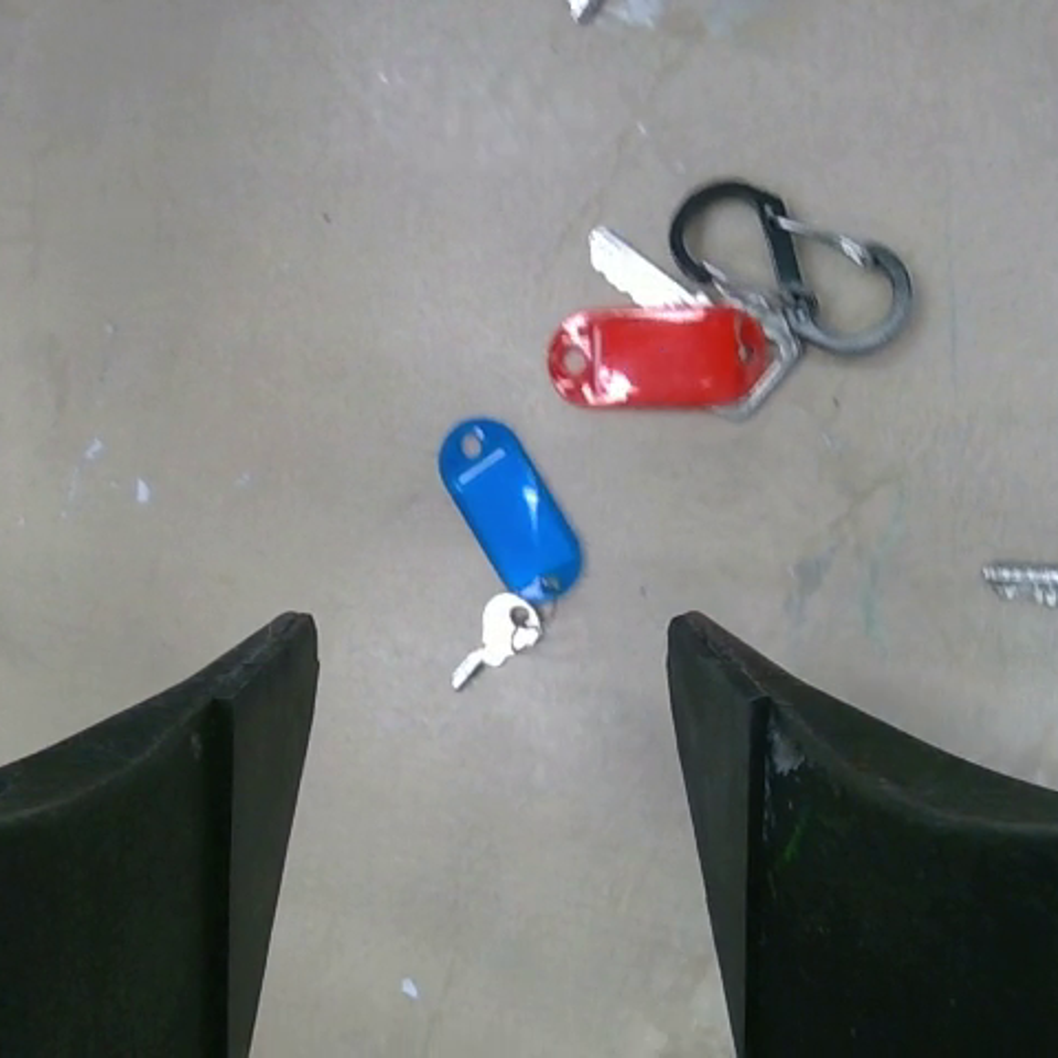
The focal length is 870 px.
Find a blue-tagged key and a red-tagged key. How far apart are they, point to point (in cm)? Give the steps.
Blue-tagged key: at (523, 534), depth ≈ 20.9 cm
Red-tagged key: at (699, 353), depth ≈ 18.6 cm
Gap across the image ≈ 5.4 cm
Depth gap = 20.9 − 18.6 = 2.3 cm
Total distance = √(gap across the image² + depth gap²) = √(5.4² + 2.3²) = 5.9 cm
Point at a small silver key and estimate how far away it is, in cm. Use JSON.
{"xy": [510, 618], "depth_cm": 21.8}
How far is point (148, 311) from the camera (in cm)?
24.6
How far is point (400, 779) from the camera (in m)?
0.238
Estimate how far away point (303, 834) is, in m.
0.254
